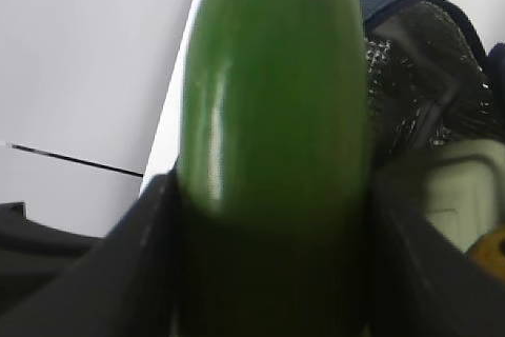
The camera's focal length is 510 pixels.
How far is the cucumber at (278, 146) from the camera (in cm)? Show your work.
Real size: about 3.7 cm
Edges: (181, 146), (368, 146)
Apparent size = 368 - 181 = 187 px
Depth = focal length * real size / apparent size = 510 * 3.7 / 187 = 10.1 cm
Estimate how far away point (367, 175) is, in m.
0.102
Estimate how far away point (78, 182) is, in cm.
73.1
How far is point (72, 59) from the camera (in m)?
0.717
